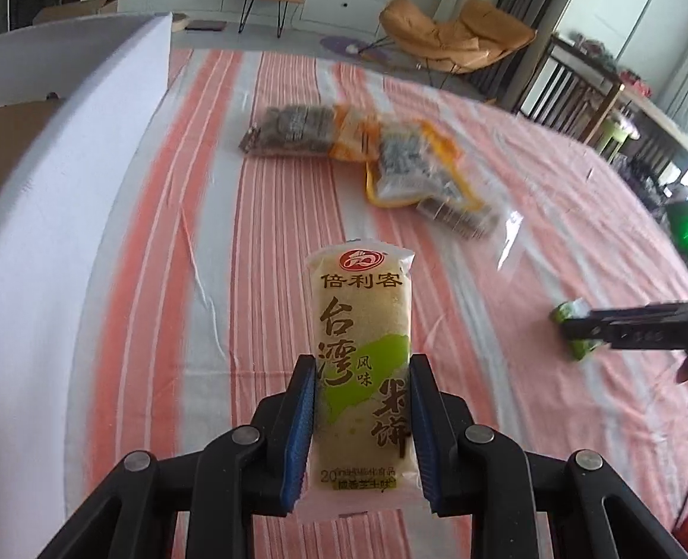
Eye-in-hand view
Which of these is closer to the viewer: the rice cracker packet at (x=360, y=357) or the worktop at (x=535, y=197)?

The rice cracker packet.

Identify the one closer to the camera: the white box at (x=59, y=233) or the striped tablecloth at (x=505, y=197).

The white box.

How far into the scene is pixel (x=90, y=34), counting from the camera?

23.0cm.

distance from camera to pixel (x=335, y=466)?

10.2cm.

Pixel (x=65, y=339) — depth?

15.6cm.

